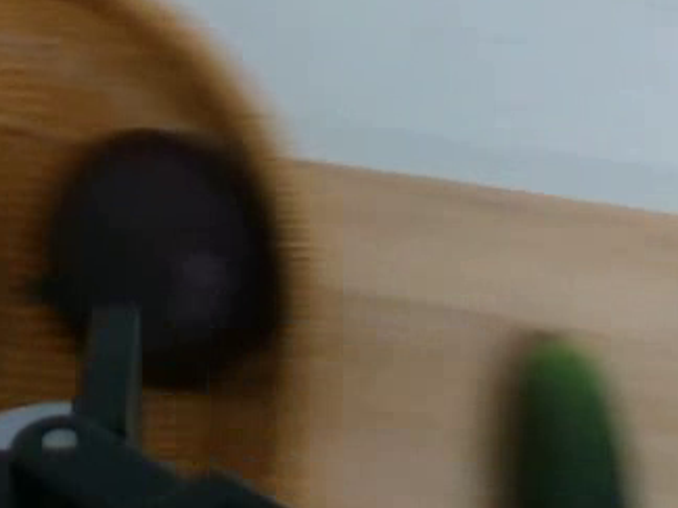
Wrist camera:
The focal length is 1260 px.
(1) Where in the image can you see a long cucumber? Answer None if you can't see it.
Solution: [570, 433]
